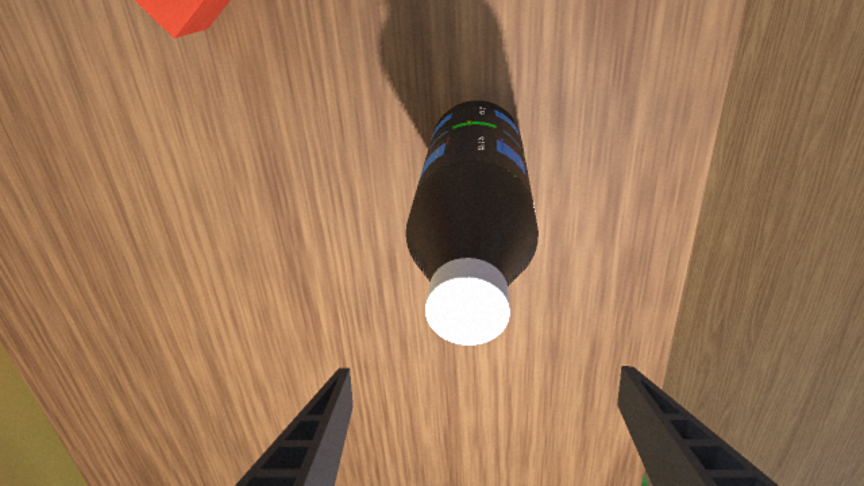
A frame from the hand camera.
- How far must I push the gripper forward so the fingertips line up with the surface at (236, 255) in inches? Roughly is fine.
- That'd be 10 inches.
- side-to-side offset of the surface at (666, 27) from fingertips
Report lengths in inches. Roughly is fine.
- 5 inches to the right or so.
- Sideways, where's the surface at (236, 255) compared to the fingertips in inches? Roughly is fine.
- Should be 7 inches to the left.
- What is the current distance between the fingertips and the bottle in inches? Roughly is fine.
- Something like 3 inches.
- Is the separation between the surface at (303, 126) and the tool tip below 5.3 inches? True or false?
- false
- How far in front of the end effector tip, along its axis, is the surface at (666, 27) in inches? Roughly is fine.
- Approx. 8 inches.
